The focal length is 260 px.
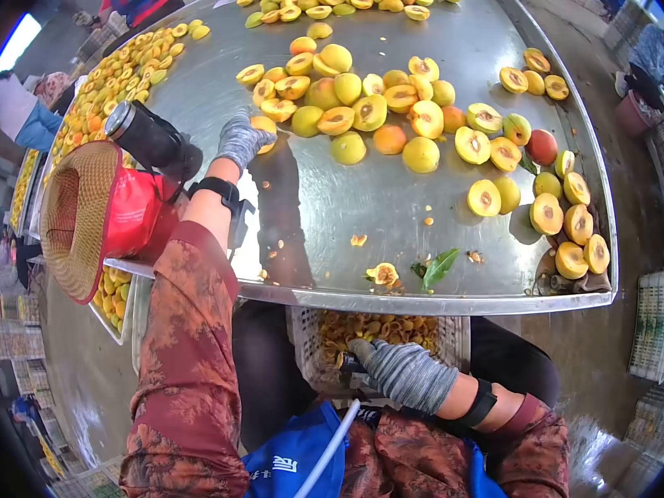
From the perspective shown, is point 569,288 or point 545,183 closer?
point 569,288

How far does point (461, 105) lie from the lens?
35.7 centimetres

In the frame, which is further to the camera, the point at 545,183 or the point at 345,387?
the point at 345,387

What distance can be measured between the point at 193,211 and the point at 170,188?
0.265 metres

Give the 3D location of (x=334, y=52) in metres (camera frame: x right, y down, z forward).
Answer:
(-0.001, -0.365, 0.372)

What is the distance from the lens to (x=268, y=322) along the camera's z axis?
0.399m

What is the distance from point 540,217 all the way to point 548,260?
8.3cm

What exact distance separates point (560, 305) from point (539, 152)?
26.3cm

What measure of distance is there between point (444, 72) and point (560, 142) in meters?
0.276

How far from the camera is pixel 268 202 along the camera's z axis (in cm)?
39.4

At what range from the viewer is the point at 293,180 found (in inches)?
15.52

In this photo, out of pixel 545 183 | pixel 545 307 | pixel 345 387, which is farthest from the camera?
pixel 345 387

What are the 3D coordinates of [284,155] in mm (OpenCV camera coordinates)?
(-81, -155, 404)

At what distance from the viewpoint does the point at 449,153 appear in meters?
0.361

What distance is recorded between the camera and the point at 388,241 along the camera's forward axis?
359 millimetres

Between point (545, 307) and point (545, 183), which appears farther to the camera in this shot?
point (545, 183)

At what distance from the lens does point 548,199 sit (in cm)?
28.6

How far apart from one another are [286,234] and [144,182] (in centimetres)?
31.1

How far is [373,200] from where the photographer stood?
374mm

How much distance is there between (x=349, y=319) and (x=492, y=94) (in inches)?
24.22

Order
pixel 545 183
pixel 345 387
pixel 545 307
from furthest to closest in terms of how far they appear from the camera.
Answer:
pixel 345 387
pixel 545 183
pixel 545 307

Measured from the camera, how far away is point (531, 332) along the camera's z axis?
59.3 cm

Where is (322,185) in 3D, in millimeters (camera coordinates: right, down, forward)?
(-15, -98, 387)
